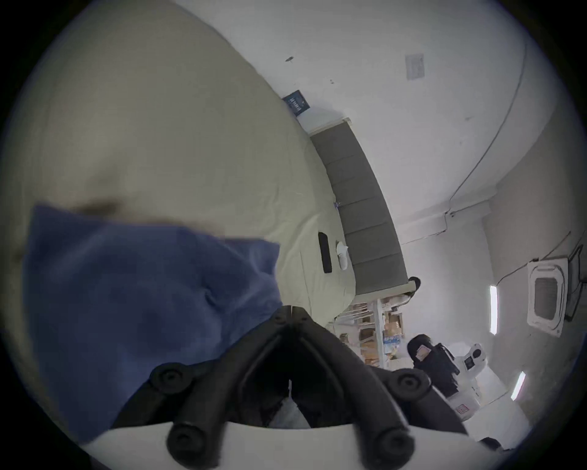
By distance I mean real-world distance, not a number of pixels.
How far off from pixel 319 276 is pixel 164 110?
53.5 centimetres

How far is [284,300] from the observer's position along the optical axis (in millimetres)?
311

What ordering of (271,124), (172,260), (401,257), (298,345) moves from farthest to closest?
(401,257)
(271,124)
(172,260)
(298,345)

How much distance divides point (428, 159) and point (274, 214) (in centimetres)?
235.5

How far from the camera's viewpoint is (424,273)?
12.995 ft

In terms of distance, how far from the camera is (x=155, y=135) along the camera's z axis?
140mm

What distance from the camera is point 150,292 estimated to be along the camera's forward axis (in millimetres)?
105

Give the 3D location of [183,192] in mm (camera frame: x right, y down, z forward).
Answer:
(-129, -50, 173)

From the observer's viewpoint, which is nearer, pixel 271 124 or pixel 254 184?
pixel 254 184

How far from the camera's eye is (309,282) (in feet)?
1.430

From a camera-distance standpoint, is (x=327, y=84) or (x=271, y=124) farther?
(x=327, y=84)

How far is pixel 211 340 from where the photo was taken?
0.140 meters

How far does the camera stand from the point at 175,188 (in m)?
0.163

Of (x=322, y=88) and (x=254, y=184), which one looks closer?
(x=254, y=184)

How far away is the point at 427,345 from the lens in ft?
0.497

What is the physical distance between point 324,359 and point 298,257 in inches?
13.82

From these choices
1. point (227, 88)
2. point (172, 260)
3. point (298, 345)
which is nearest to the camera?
point (298, 345)

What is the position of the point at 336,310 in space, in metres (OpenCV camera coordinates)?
(0.158, 0.276, 0.591)

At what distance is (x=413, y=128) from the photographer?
1187 millimetres

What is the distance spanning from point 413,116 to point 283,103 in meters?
1.171

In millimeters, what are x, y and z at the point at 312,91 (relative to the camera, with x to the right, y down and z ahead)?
(116, -921, 851)

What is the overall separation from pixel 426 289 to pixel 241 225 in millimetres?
5459

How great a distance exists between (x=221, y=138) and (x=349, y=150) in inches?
37.28
